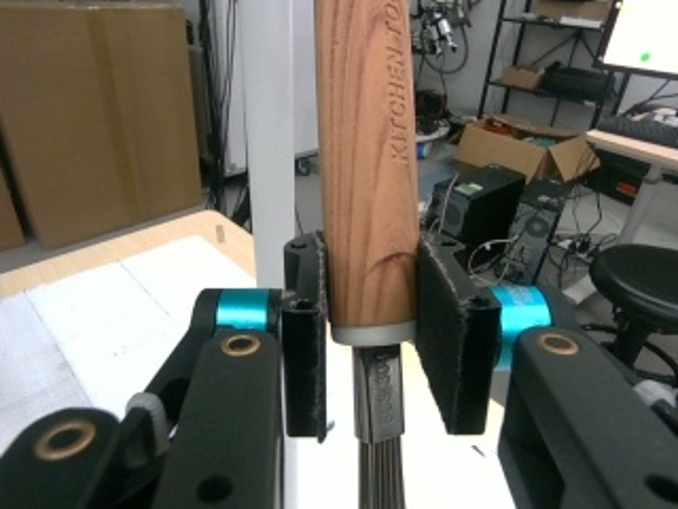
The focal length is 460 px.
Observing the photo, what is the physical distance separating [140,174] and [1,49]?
0.659 m

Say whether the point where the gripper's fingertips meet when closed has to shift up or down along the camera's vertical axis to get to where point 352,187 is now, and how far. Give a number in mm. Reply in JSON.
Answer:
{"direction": "up", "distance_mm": 21}

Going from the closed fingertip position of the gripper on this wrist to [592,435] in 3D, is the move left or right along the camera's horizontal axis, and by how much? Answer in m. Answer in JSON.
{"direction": "right", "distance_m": 0.023}

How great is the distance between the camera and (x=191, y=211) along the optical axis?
7.300ft

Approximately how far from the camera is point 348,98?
0.099 meters

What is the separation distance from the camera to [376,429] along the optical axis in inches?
3.83

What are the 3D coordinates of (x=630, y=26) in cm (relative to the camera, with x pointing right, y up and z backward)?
(94.1, 73.8, -151.5)

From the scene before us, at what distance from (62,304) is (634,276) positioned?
1.185m

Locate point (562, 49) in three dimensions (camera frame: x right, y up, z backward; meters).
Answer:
(1.435, 1.316, -2.999)

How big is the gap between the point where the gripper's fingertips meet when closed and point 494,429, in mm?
416

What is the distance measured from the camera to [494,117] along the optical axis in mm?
2871

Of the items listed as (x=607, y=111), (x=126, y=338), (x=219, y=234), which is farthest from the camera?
(x=607, y=111)

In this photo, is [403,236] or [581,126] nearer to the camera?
[403,236]

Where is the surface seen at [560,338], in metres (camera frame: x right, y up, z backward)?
(0.032, -0.012, -0.069)

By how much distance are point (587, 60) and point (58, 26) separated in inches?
114.61

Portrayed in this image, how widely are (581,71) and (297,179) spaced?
1.821 meters

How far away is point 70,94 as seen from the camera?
166.2cm

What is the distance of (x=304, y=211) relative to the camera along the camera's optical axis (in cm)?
236.0

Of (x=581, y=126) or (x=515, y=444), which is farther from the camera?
(x=581, y=126)

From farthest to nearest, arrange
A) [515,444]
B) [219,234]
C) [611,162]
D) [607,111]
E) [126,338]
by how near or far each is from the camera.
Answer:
[607,111] > [611,162] > [219,234] > [126,338] > [515,444]

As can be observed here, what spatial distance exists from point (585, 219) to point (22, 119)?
2.481 meters

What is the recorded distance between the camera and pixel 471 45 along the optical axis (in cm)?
329.1

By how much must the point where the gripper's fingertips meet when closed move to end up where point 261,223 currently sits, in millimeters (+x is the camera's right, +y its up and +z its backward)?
(-39, 20, -92)

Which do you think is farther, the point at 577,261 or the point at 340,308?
the point at 577,261

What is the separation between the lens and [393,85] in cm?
9.9

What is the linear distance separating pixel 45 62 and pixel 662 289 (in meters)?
1.983

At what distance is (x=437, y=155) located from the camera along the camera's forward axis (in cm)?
307.1
